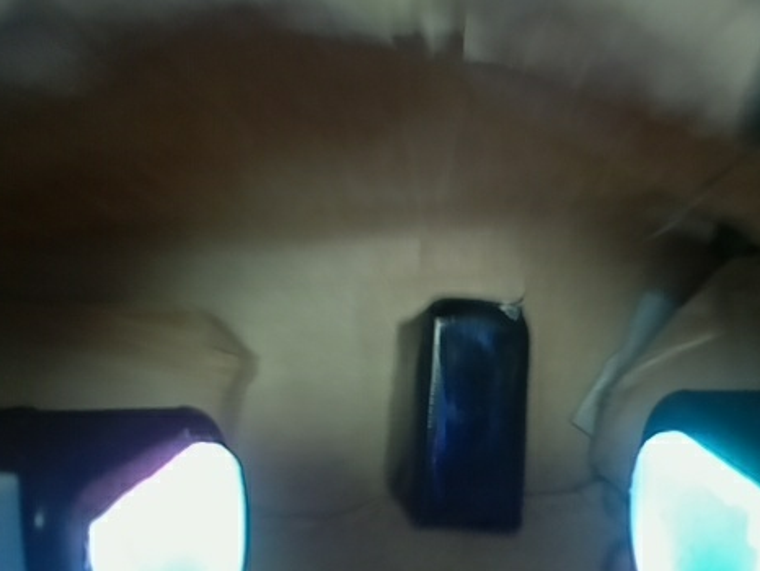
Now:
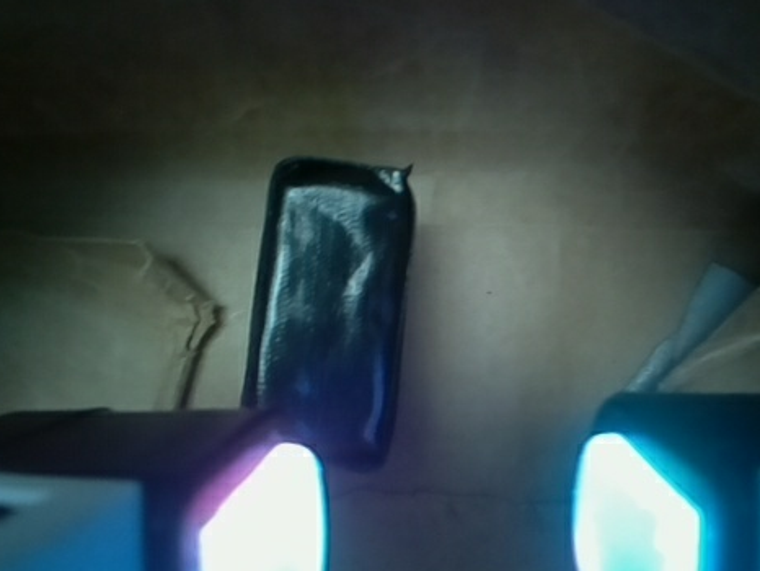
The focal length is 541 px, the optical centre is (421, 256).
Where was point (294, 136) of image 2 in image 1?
[307, 214]
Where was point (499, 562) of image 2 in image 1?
[497, 544]
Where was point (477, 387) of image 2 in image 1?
hidden
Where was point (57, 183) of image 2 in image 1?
[109, 264]
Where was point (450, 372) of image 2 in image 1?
hidden
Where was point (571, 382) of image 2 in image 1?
[541, 394]
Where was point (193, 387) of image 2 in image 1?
[237, 424]
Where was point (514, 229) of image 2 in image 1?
[487, 275]
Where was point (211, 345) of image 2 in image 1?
[249, 388]
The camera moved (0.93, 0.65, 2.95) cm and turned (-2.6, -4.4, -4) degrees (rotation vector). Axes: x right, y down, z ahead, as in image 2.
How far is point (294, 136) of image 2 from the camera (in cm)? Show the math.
In image 1: (307, 214)
Lens distortion: small
Corrected for the turn = (307, 214) rotated by (2.6, 4.4, 4) degrees = (353, 184)
Parallax in x = 353 − 294 = 59 px
Pixels from centre = 353 − 421 = -68 px
Depth = (focal length × move right − pixels from centre × move ahead) ÷ parallax = (541 × 0.93 − (-68) × 2.95) ÷ 59 = (503.13 − (-200.6)) ÷ 59 = 703.73 ÷ 59 = 11.9 cm
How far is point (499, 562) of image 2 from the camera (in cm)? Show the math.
In image 1: (497, 544)
Lens distortion: too large to triangulate
Depth ≈ 11.3 cm
